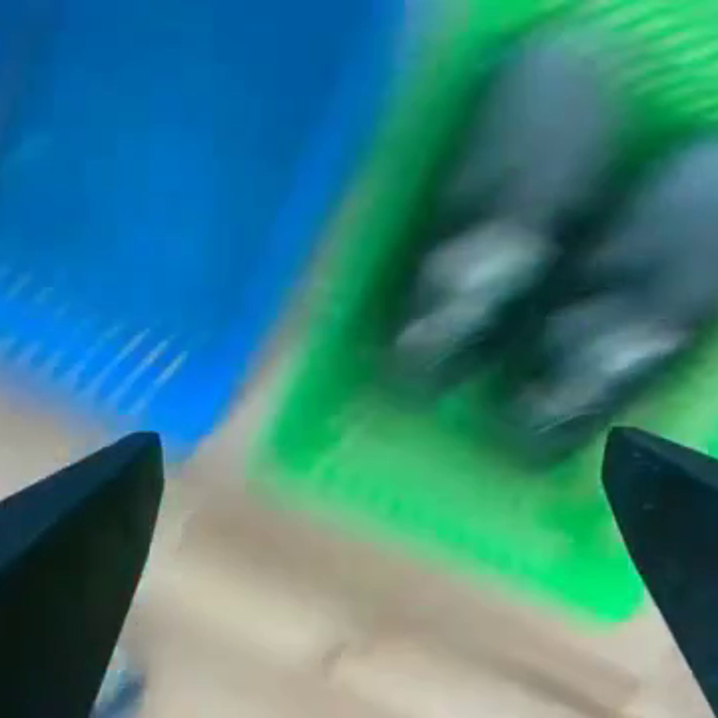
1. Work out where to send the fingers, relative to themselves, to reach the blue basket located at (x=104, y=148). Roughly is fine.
9 cm left; 5 cm up; 12 cm forward.
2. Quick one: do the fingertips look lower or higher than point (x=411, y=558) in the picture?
Higher.
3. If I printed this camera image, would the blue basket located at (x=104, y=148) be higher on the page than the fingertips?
Yes.
